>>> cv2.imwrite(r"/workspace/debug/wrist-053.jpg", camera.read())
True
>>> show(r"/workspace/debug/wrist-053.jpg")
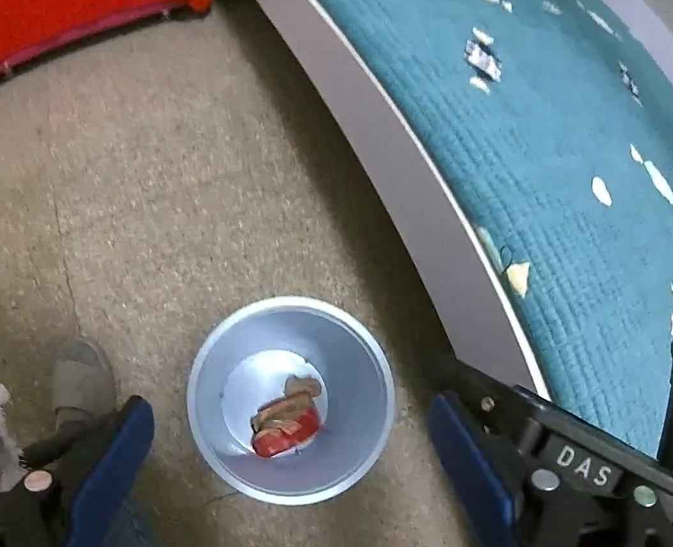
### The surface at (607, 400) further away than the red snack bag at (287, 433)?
Nope.

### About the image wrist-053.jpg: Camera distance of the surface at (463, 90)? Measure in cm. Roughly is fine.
44

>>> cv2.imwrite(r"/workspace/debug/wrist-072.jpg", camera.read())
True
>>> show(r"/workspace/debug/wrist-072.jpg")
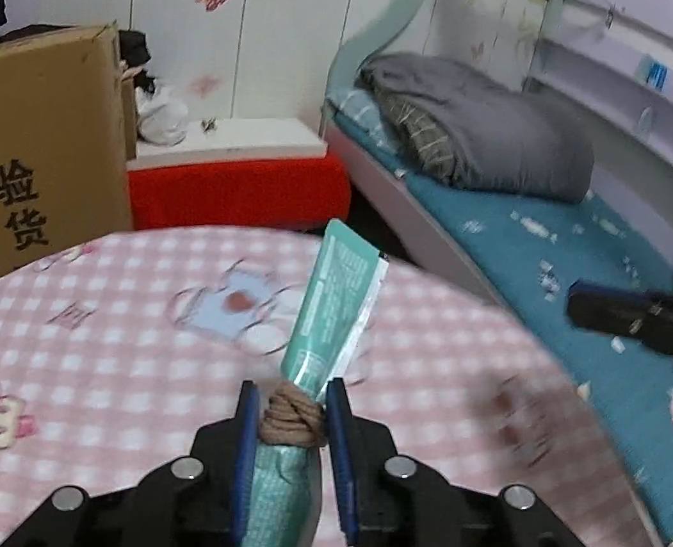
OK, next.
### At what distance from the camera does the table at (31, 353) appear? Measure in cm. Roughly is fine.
19

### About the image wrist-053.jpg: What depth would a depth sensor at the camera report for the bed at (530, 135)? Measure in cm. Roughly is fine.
45

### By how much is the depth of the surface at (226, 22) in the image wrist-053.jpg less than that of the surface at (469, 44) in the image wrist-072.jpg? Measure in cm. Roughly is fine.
60

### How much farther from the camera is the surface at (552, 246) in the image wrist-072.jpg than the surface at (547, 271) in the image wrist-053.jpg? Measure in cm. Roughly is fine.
70

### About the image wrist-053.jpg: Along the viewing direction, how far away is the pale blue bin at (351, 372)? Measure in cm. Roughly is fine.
57

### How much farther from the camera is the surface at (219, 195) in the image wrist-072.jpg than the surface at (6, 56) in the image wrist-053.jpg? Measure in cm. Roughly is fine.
57

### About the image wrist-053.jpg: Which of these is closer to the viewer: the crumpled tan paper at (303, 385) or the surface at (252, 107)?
crumpled tan paper at (303, 385)

